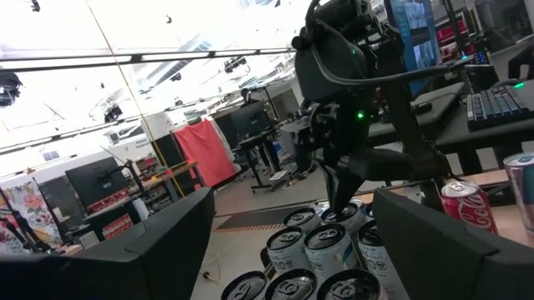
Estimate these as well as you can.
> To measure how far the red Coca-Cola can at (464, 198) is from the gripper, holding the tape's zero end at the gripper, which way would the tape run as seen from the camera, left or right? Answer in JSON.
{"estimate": "right"}
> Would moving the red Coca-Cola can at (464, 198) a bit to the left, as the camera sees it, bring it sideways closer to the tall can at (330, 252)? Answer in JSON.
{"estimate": "yes"}
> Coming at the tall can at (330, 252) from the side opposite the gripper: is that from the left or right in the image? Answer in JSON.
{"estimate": "right"}
